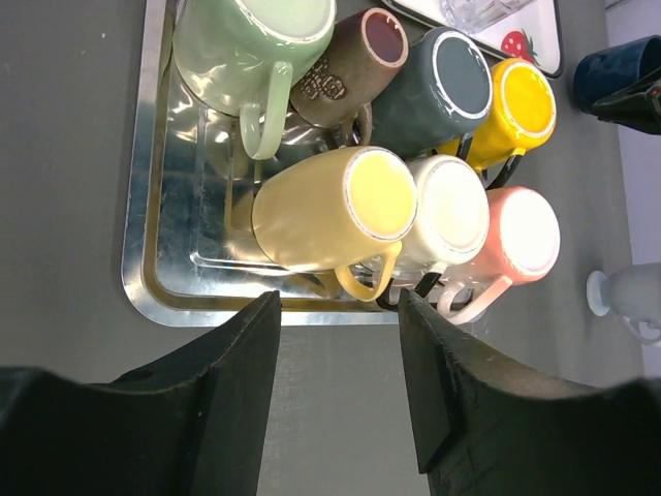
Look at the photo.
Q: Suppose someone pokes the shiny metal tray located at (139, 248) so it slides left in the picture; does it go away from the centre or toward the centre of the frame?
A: away from the centre
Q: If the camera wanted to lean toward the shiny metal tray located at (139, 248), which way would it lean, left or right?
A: left
